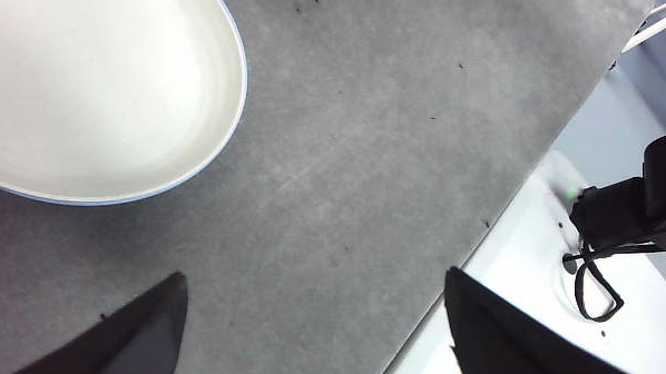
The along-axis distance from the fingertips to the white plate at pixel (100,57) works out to 22cm.
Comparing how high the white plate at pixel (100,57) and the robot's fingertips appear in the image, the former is higher.
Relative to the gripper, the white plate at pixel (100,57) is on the left.
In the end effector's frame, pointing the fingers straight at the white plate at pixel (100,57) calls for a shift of 14cm to the left and 2cm up.
